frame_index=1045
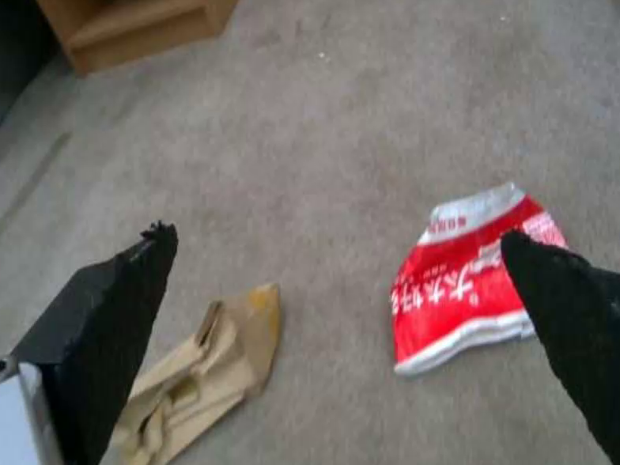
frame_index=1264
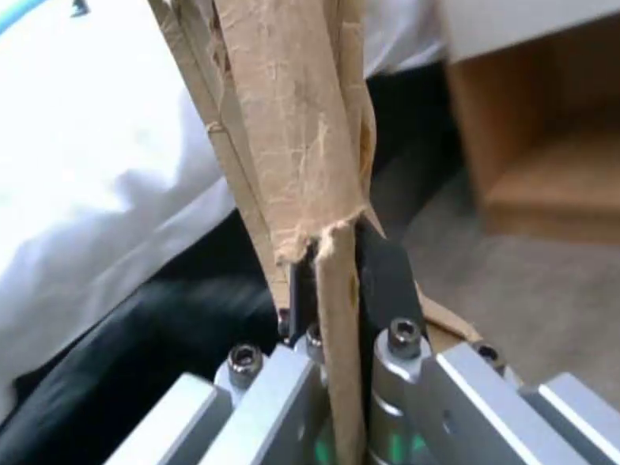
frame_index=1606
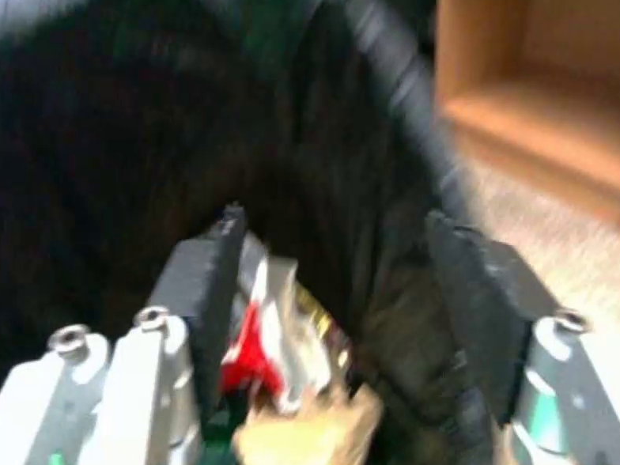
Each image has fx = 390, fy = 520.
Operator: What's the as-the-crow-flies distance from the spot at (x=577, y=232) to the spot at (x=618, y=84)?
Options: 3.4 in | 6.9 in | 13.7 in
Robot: 13.7 in
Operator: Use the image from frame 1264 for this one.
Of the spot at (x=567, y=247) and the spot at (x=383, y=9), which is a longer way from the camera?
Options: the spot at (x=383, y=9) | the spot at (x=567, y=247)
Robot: the spot at (x=567, y=247)
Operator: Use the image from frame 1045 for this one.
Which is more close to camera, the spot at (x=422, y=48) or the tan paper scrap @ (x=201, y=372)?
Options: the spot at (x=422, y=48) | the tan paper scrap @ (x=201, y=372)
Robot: the tan paper scrap @ (x=201, y=372)
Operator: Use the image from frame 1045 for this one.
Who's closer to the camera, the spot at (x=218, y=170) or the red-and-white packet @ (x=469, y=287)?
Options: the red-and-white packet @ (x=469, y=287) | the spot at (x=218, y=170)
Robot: the red-and-white packet @ (x=469, y=287)
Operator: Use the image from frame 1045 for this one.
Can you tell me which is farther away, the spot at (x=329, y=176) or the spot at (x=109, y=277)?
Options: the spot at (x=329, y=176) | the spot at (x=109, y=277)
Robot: the spot at (x=329, y=176)
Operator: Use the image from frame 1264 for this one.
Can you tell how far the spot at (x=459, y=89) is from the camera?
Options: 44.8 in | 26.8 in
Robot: 26.8 in
